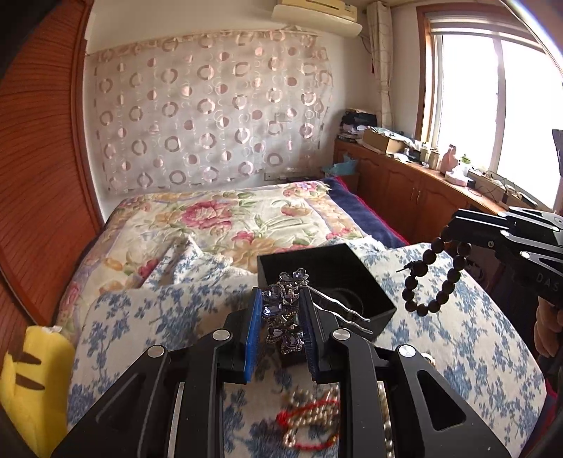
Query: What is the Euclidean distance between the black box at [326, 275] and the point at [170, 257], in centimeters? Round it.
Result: Approx. 63 centimeters
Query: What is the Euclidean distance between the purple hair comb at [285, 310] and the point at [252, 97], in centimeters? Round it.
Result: Approx. 198 centimeters
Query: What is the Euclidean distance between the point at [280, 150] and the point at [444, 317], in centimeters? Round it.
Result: Approx. 198 centimeters
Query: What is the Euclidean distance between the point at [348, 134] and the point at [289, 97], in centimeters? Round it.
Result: Approx. 70 centimeters
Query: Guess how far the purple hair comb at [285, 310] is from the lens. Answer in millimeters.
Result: Approx. 131 millimeters
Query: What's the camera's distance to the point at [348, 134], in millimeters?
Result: Approx. 1918 millimeters
